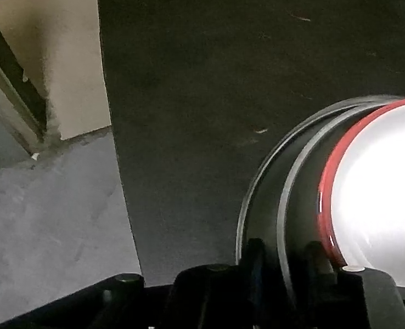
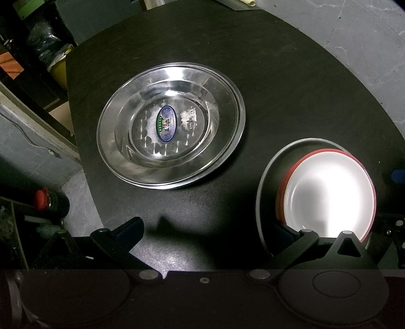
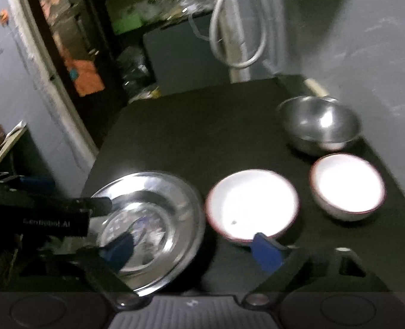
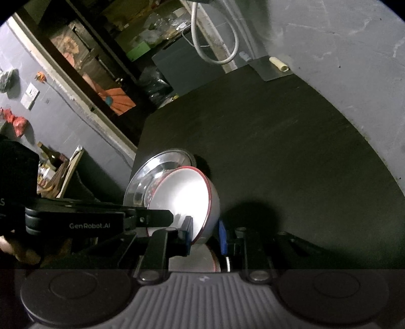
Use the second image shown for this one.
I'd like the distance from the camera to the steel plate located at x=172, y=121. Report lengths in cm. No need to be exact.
about 22 centimeters
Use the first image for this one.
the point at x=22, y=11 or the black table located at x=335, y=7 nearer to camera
the black table located at x=335, y=7
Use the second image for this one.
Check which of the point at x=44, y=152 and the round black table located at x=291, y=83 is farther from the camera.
the point at x=44, y=152
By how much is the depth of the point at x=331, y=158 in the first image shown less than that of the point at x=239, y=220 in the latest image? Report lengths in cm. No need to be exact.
10 centimeters
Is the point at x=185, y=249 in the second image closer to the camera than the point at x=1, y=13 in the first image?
yes
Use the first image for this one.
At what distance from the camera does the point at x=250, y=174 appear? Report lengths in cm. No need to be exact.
about 23 centimeters
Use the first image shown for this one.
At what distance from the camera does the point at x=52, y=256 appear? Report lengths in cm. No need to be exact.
about 100 centimeters
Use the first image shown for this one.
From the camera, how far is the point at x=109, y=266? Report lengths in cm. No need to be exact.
about 98 centimeters
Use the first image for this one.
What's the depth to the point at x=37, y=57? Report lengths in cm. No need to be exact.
about 129 centimeters
